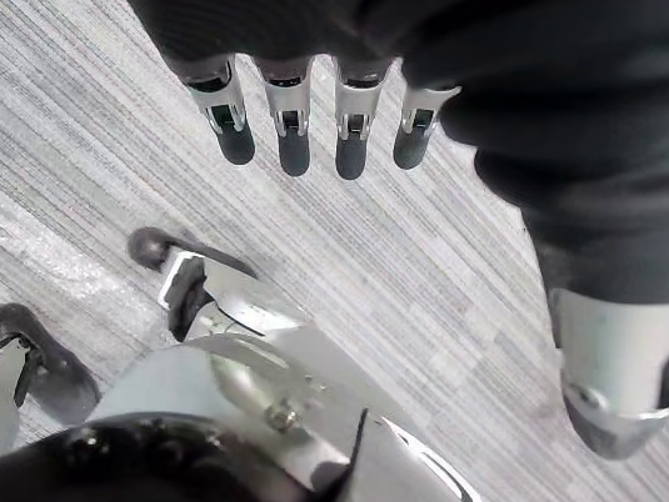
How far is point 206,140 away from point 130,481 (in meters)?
0.540

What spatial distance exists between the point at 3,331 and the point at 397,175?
590 mm

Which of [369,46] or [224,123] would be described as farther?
[224,123]

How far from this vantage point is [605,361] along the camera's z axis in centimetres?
8.0

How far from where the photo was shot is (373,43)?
76 millimetres

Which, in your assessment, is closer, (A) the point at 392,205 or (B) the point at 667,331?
(B) the point at 667,331

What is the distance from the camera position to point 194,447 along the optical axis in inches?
3.07

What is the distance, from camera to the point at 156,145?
1.759ft

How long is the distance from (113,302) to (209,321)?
0.944ft

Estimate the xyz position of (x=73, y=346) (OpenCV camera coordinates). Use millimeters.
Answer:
(-361, 132, 527)

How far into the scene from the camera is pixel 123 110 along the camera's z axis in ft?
1.726

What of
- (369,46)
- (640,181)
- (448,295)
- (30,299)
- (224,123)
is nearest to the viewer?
(640,181)

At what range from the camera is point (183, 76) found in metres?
0.115

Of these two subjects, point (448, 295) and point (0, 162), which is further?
point (448, 295)

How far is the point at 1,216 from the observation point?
50.2 centimetres

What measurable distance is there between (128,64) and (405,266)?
0.496 m

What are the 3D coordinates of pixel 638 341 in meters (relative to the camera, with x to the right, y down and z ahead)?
(0.060, 0.018, 0.075)

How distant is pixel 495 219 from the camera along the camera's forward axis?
0.663 meters

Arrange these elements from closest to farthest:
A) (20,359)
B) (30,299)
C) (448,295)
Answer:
(20,359) < (30,299) < (448,295)

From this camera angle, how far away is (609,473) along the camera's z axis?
2.404ft

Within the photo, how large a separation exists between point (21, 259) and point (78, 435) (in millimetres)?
566

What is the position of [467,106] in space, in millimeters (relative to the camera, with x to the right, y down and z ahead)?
(24, -27, 71)

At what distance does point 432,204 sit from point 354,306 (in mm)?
214
